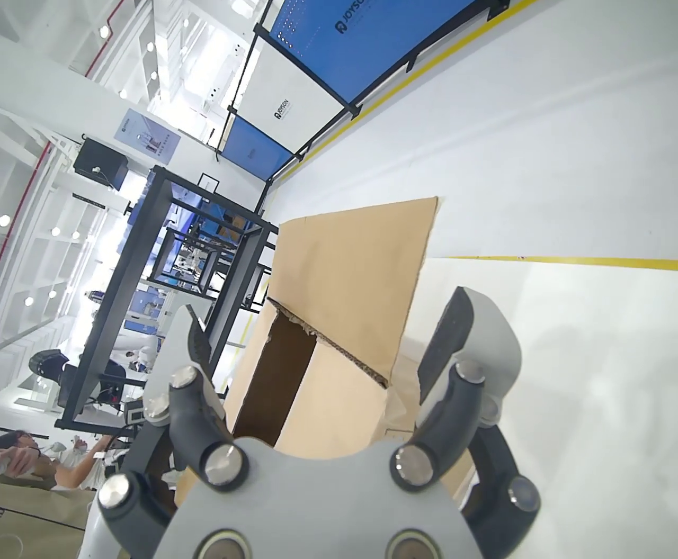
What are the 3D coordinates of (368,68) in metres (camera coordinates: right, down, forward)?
(0.338, -1.853, 2.162)

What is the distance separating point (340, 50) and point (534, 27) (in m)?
1.53

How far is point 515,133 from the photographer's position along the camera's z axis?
1.02m

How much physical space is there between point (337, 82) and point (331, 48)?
316 millimetres

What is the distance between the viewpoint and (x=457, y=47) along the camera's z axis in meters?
1.59

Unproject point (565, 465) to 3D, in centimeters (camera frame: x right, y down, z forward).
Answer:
(18.3, 14.6, 18.3)

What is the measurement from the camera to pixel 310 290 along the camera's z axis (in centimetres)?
27.7

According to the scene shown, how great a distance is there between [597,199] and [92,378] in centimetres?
162.3

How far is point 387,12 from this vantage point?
1708 millimetres

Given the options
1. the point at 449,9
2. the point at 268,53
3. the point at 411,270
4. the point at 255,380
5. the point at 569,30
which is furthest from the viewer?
the point at 268,53

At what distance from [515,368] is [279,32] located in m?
3.00

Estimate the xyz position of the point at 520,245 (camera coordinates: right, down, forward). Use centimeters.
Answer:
(66.0, -11.0, 86.4)

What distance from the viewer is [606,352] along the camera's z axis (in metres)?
0.18

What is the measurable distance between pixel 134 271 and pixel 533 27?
2082 millimetres

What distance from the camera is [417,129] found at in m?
1.62

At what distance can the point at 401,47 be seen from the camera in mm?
1908

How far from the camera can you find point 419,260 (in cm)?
15.7

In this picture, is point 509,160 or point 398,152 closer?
point 509,160

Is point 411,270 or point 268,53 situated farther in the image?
point 268,53

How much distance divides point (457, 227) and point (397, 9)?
1779 millimetres

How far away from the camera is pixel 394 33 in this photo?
5.973 ft

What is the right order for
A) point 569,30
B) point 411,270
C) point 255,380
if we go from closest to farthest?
point 411,270 < point 255,380 < point 569,30

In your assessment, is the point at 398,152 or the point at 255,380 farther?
the point at 398,152
